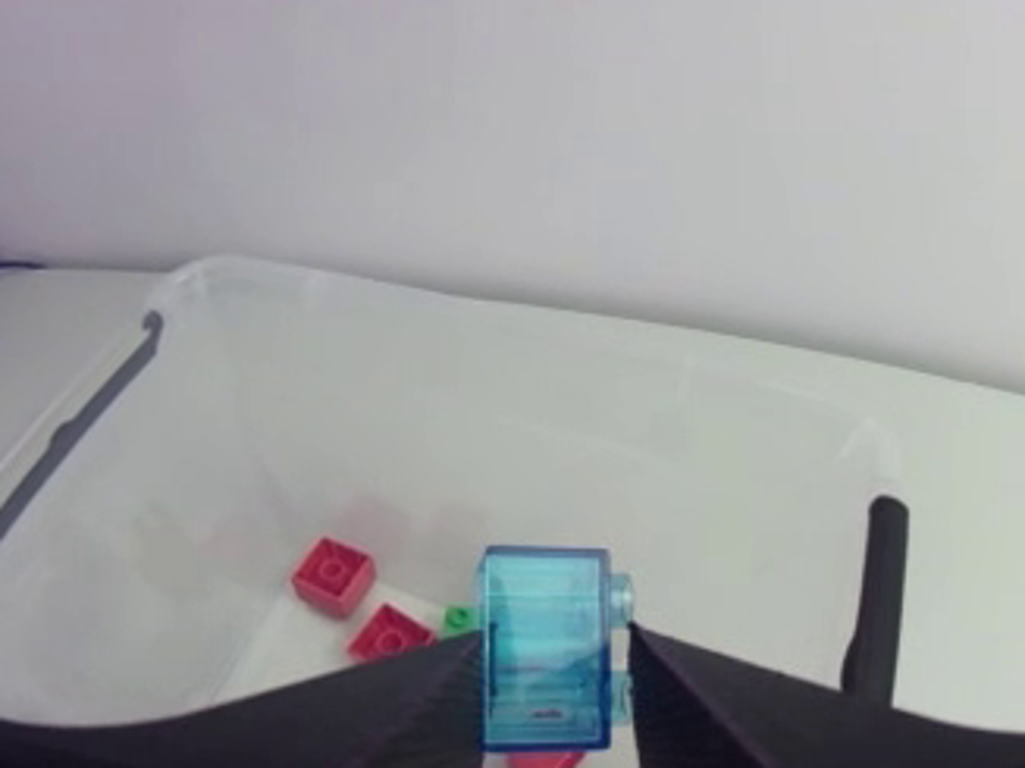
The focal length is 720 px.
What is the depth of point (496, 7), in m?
0.37
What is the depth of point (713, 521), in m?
0.26
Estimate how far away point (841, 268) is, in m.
0.46
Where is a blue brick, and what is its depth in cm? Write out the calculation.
Pixel: (550, 650)
Edges: (554, 550), (554, 747)
Span in the image = 747 - 550 = 197 px
True span ≈ 3.1 cm
Depth = focal length × true span / span in the image = 720 × 3.1 / 197 = 11.3 cm
